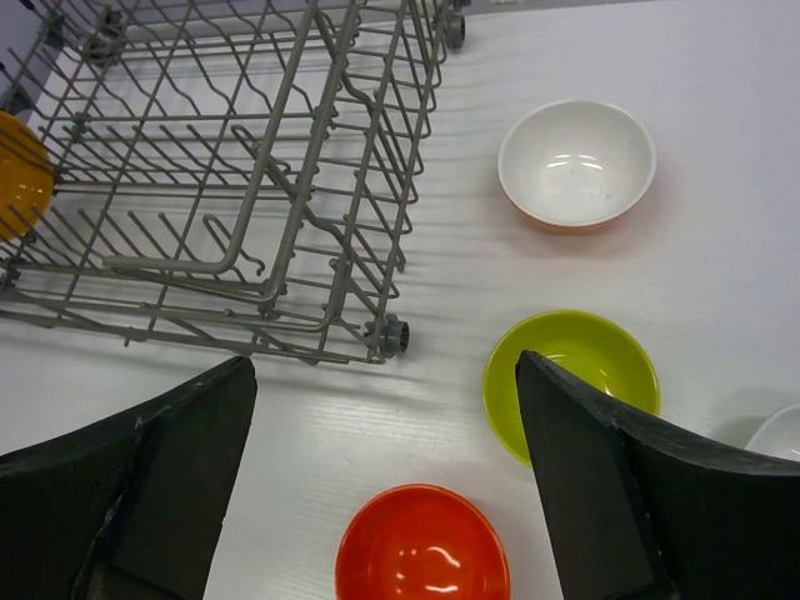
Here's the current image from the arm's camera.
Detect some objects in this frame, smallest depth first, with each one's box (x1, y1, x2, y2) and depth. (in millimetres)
red bowl: [335, 484, 510, 600], 344 mm
green bowl: [482, 310, 660, 465], 360 mm
white bowl: [498, 100, 656, 229], 433 mm
gray dish rack: [0, 0, 465, 364], 501 mm
orange bowl: [0, 111, 54, 242], 502 mm

